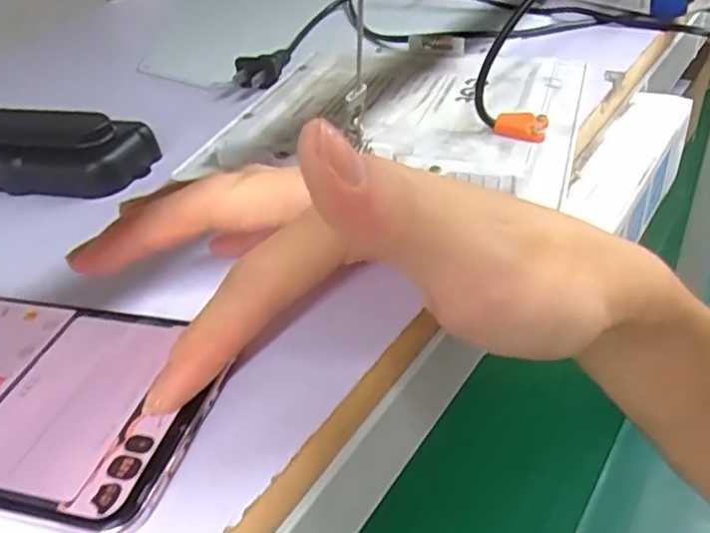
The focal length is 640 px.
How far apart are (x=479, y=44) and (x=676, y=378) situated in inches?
10.07

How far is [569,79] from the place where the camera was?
1.100 feet

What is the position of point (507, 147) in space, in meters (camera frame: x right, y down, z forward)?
(0.067, -0.052, 0.279)

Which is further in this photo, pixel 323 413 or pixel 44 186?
pixel 44 186

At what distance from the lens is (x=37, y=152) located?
30.4 centimetres

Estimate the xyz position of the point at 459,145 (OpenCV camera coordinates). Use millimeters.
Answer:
(46, -54, 283)

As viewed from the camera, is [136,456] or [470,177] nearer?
[136,456]

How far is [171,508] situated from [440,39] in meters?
0.31

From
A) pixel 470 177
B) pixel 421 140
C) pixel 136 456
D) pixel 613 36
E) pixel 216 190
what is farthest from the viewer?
pixel 613 36

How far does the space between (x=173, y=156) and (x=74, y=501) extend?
207mm

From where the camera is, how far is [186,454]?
175 mm

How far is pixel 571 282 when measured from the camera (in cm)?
17.2

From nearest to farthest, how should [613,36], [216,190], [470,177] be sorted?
[216,190]
[470,177]
[613,36]

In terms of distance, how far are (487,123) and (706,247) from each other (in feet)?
2.88

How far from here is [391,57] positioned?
0.38m

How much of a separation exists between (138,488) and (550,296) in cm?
11.8

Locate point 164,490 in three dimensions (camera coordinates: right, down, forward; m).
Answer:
(-0.050, 0.058, 0.166)

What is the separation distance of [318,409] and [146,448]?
0.05 metres

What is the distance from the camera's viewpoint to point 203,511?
0.531ft

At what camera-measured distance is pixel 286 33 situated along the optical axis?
2.935ft

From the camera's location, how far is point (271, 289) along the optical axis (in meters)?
0.17

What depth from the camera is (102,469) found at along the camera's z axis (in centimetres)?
16.9

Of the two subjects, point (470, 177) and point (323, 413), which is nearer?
point (323, 413)
